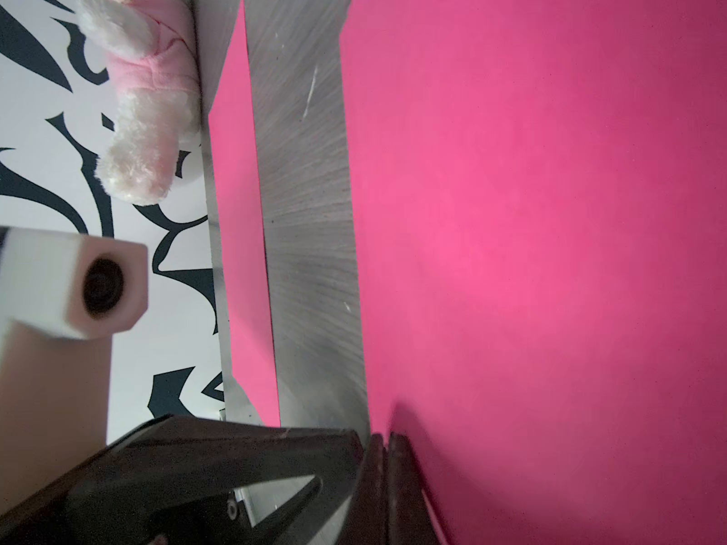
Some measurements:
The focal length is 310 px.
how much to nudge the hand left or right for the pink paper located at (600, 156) Right: 3.1 centimeters
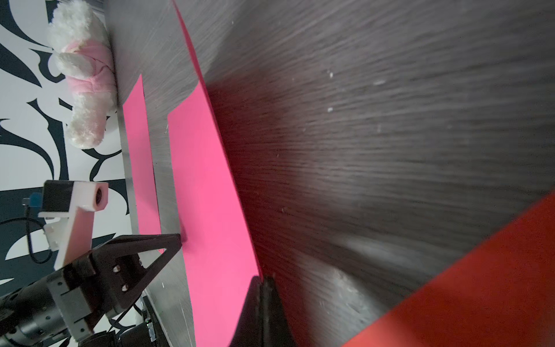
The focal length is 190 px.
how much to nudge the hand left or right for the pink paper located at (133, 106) Left: 26.6 centimeters
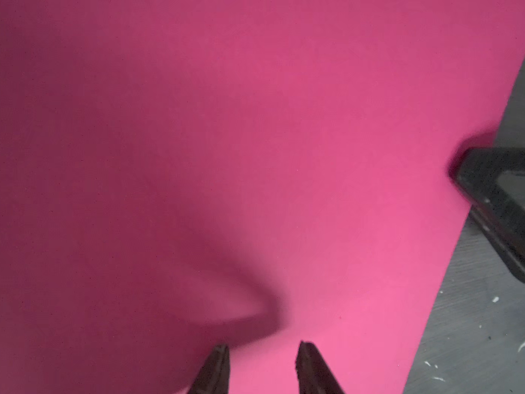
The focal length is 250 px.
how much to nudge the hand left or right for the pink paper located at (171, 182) Left: 2.5 centimeters
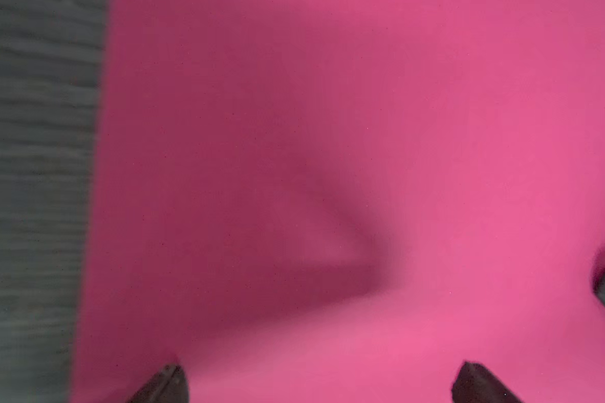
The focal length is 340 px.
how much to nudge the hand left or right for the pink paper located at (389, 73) Right: 2.1 centimeters
